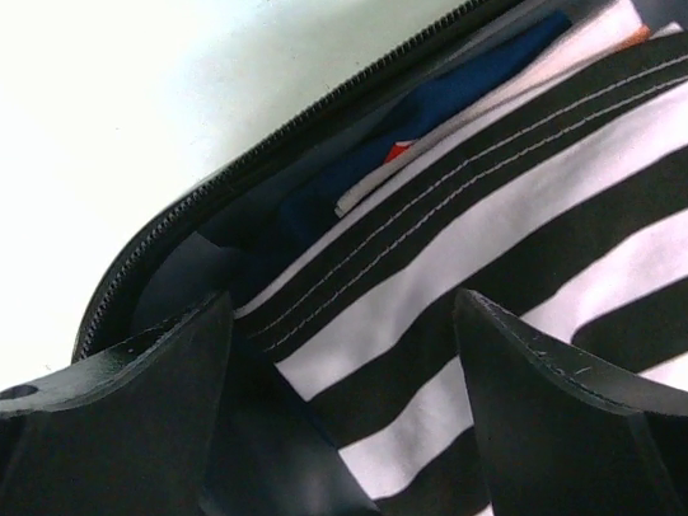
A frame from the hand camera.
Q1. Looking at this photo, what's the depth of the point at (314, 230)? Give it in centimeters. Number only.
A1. 16

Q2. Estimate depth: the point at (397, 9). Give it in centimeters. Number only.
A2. 23

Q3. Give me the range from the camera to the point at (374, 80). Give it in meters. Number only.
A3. 0.11

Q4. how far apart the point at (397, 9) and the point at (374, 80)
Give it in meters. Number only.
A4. 0.14

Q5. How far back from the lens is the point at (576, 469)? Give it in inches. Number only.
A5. 3

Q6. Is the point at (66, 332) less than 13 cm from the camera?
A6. No.

